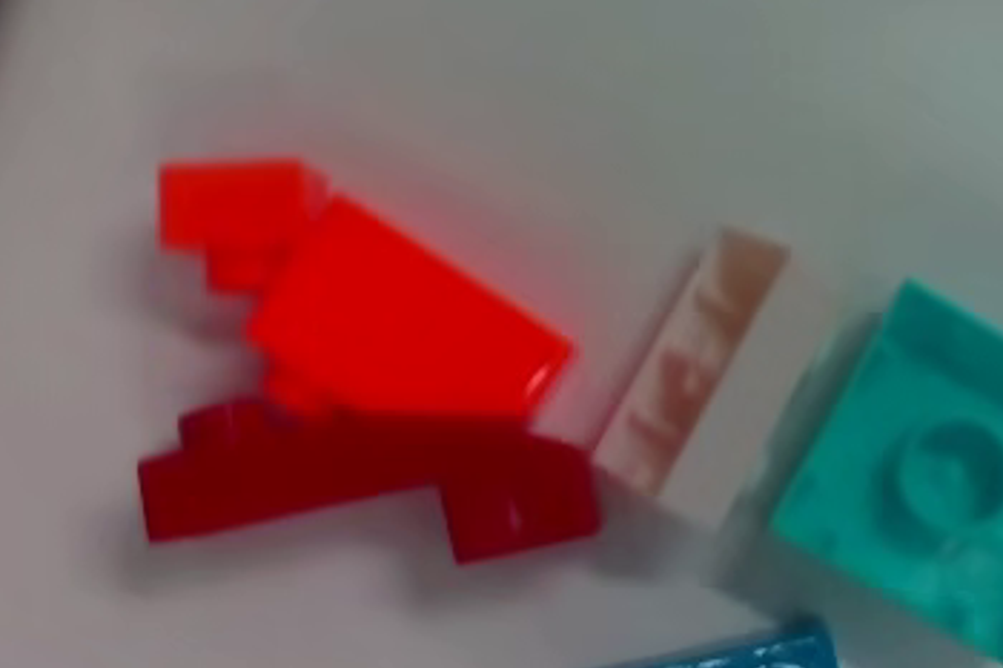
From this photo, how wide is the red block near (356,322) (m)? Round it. ~0.02 meters.
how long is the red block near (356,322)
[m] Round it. ~0.03 meters.
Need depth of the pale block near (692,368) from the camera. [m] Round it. ~0.20 meters.
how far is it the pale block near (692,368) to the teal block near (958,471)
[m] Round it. ~0.03 meters.
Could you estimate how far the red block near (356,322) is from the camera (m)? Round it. ~0.19 meters.
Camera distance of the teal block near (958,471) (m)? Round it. ~0.19 meters.
